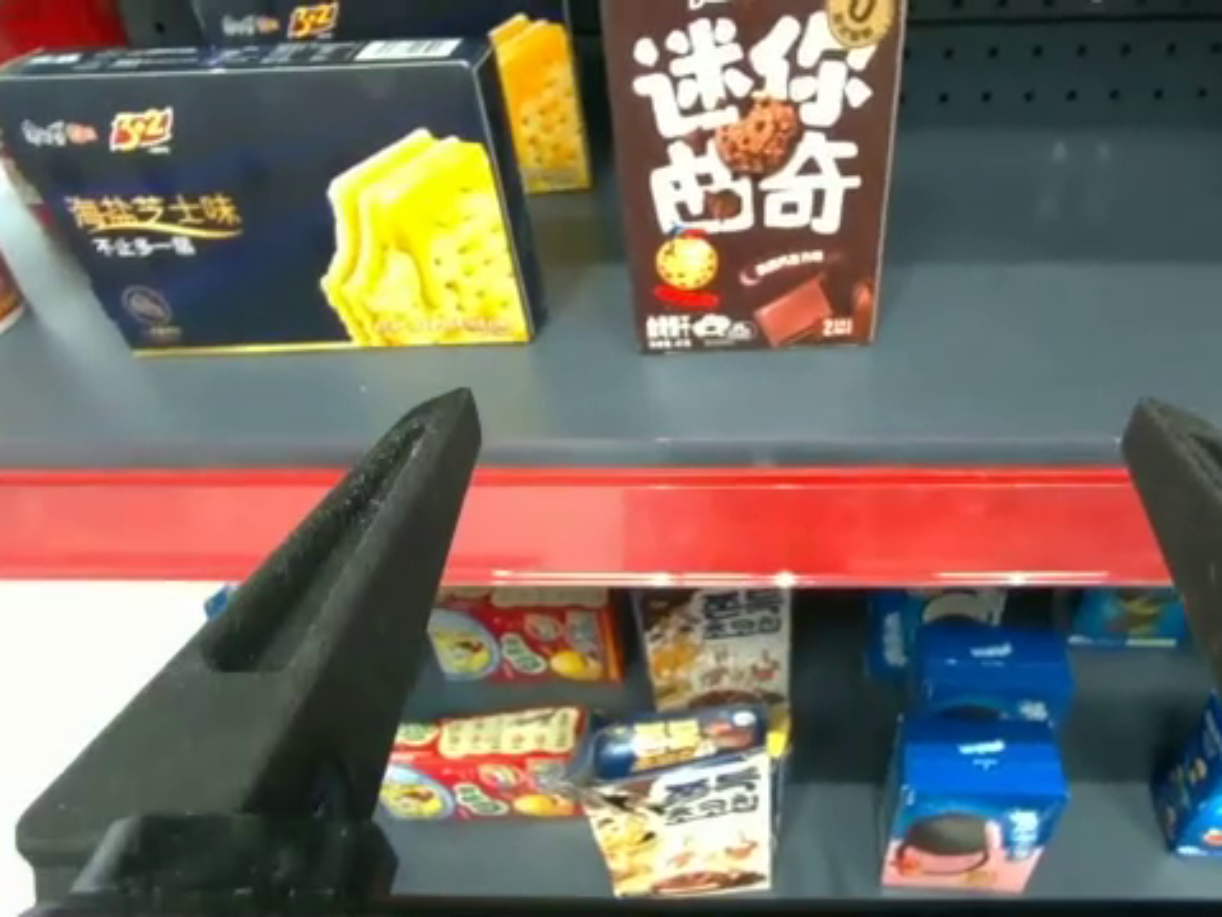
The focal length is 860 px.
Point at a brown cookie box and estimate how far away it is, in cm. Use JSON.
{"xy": [749, 166], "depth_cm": 27.4}
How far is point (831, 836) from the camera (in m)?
0.586
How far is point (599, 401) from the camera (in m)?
0.301
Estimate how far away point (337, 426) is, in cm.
29.3
